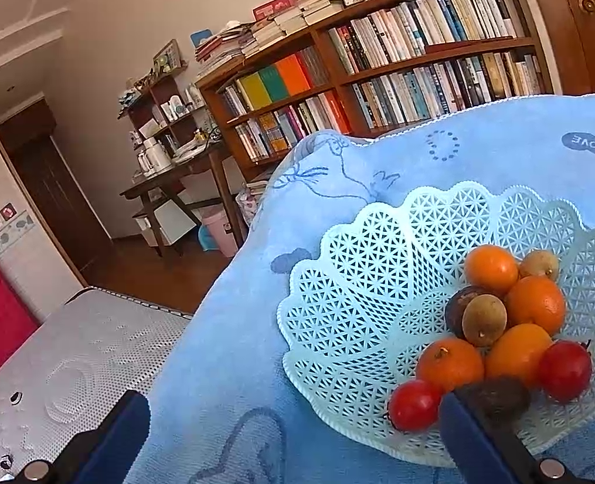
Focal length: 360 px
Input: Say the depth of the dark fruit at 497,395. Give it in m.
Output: 0.13
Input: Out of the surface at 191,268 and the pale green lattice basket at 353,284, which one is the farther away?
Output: surface at 191,268
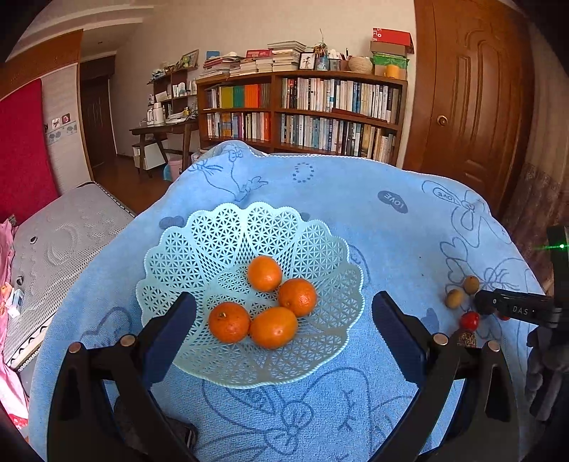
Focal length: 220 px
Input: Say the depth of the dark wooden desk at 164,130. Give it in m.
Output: 1.68
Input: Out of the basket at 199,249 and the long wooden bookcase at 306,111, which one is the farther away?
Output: long wooden bookcase
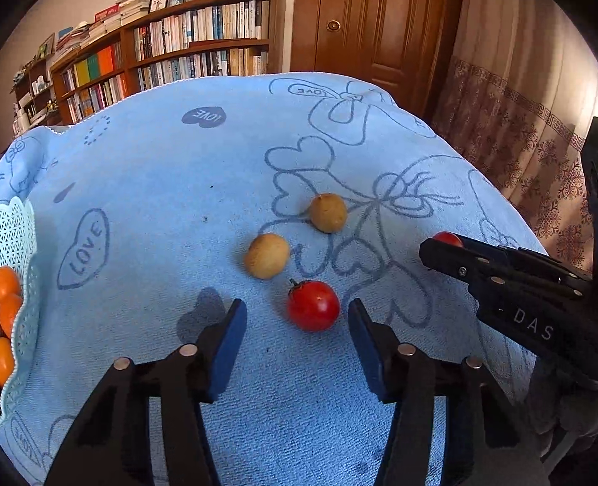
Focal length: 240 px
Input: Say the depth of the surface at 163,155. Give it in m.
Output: 0.21
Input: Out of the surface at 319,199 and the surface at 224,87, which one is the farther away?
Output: surface at 224,87
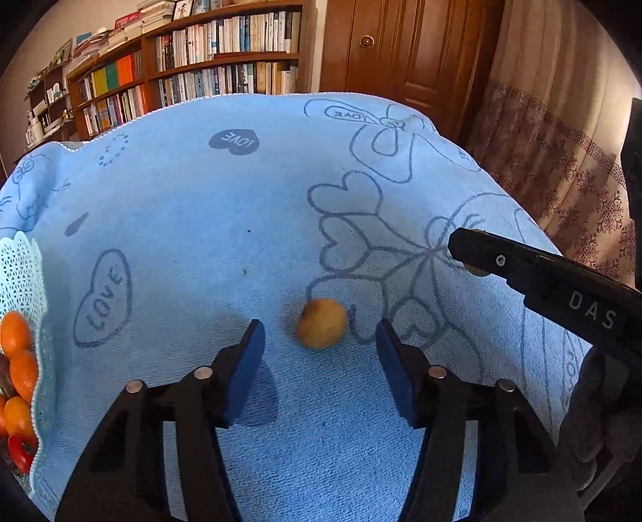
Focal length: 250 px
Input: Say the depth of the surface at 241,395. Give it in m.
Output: 0.08
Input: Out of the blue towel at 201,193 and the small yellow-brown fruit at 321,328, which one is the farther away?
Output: blue towel
